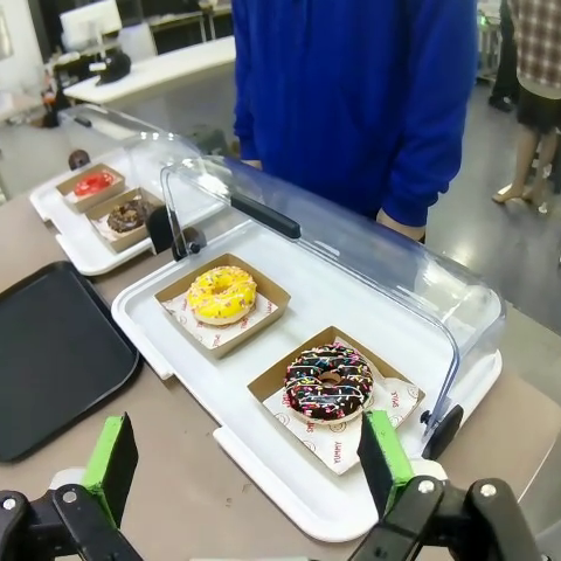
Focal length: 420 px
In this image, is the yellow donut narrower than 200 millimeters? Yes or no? yes
